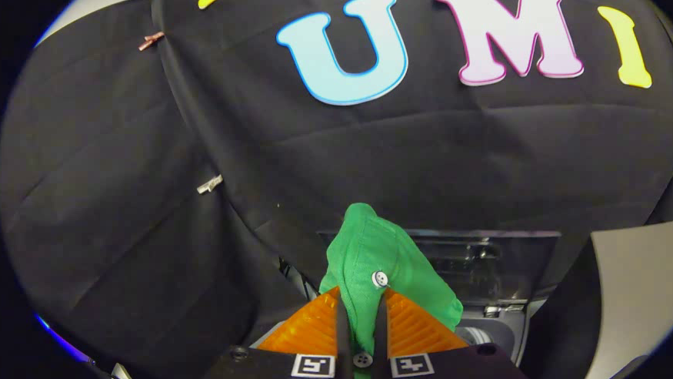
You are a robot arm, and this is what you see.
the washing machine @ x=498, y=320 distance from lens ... 31.7 cm
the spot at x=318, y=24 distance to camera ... 51.4 cm
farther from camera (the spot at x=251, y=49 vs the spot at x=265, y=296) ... the spot at x=265, y=296
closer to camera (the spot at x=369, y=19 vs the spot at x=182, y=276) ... the spot at x=369, y=19
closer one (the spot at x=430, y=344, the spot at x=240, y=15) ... the spot at x=430, y=344
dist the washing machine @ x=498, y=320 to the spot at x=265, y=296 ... 107.4 cm
